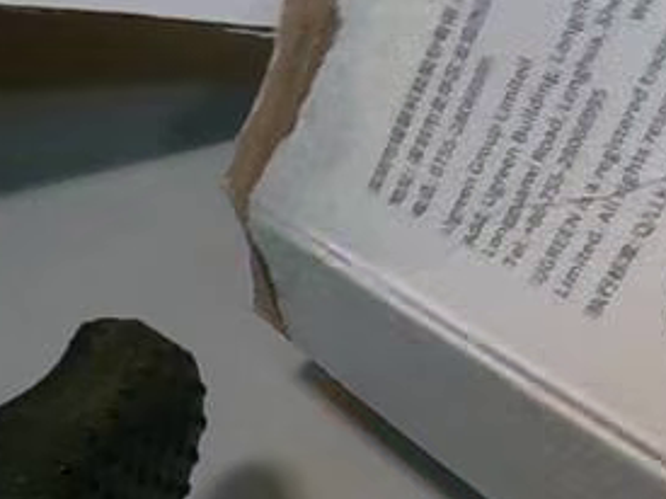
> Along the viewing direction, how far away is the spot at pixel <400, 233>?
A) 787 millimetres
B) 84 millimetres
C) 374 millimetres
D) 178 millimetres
B
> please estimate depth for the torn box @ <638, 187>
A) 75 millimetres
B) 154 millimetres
A
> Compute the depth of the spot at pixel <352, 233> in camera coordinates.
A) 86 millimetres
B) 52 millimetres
A
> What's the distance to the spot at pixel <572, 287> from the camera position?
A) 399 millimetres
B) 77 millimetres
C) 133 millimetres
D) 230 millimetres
B
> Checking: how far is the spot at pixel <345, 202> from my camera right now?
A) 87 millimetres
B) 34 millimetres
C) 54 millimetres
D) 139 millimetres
A
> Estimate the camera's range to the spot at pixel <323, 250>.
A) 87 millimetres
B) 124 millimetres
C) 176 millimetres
A
